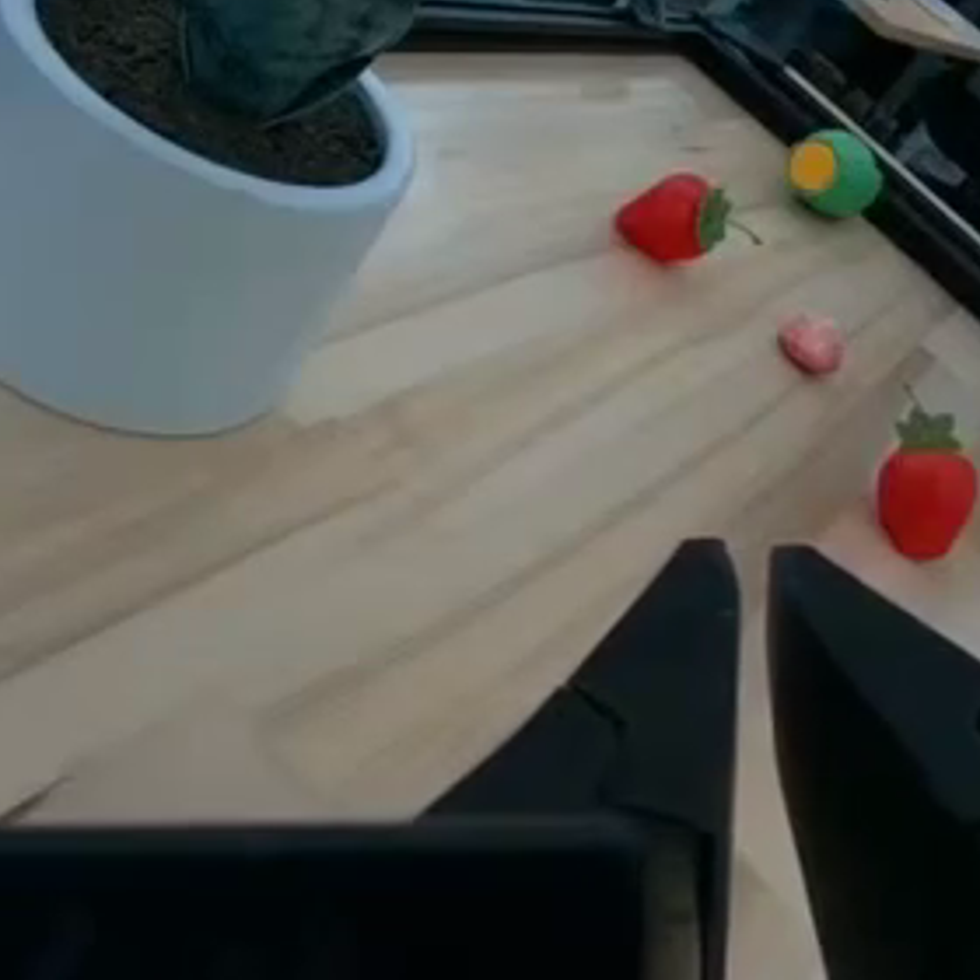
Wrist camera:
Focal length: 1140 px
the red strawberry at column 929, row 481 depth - 44.1 cm
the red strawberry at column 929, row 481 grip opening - 3.8 cm
